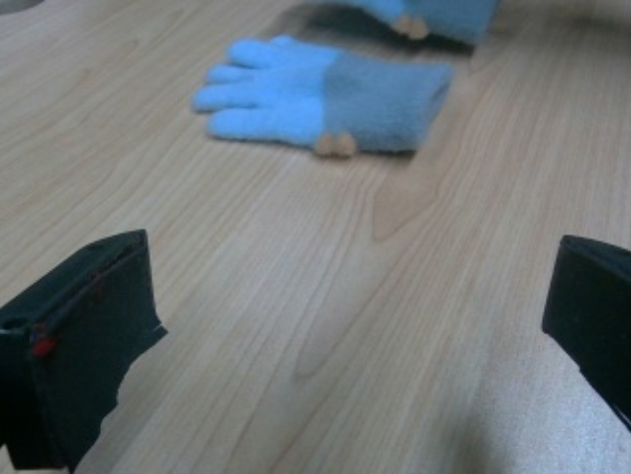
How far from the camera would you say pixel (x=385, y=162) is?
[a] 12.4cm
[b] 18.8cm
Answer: b
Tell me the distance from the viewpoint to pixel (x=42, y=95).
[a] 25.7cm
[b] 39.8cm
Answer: a
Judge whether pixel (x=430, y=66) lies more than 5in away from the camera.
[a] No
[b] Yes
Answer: b
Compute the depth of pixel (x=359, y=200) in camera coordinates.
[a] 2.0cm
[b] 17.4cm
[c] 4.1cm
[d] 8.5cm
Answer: b
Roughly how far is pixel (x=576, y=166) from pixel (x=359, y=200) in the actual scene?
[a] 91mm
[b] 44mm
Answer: a
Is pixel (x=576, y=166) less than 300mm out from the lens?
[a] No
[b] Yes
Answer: b
